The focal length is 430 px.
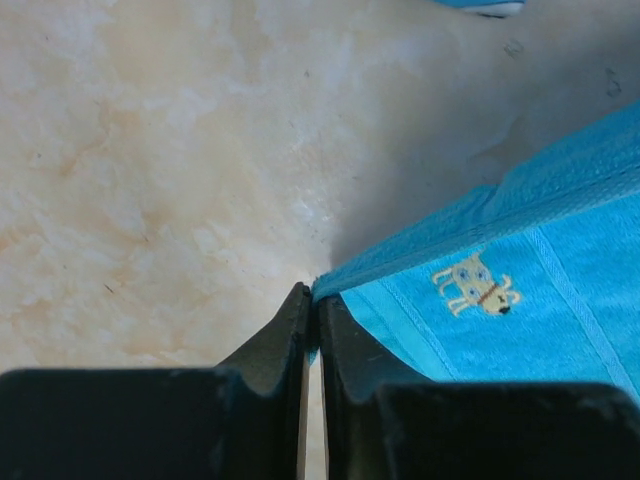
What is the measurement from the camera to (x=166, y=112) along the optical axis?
0.695 feet

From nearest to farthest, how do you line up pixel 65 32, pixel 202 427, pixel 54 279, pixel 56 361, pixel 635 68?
pixel 202 427
pixel 635 68
pixel 65 32
pixel 54 279
pixel 56 361

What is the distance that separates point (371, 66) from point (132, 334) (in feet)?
0.773

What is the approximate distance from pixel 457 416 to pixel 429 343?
0.680ft

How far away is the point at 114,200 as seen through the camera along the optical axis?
246mm

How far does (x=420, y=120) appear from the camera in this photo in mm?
183

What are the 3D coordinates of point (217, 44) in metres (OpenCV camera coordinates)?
(-0.046, -0.087, 0.190)

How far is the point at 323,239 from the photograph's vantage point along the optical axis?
0.221m

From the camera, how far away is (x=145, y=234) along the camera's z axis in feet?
0.826

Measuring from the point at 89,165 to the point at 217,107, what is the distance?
91 millimetres

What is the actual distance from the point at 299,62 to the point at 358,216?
0.075 metres

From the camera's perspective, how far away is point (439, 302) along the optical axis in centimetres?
21.6

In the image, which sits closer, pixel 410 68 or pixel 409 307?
pixel 410 68

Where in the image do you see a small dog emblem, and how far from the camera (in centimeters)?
(476,285), 20.6 centimeters

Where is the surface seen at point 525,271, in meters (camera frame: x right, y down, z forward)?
(0.093, 0.014, 0.197)

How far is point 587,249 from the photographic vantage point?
0.185 metres

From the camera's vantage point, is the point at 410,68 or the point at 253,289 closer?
the point at 410,68

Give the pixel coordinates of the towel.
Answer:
(564, 300)

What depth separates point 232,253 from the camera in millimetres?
241
